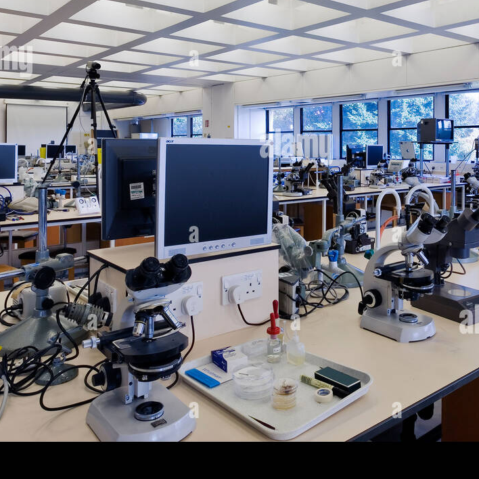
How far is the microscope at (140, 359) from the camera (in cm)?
95.8
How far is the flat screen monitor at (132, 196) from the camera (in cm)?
152.5
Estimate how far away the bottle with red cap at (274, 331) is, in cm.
129.1
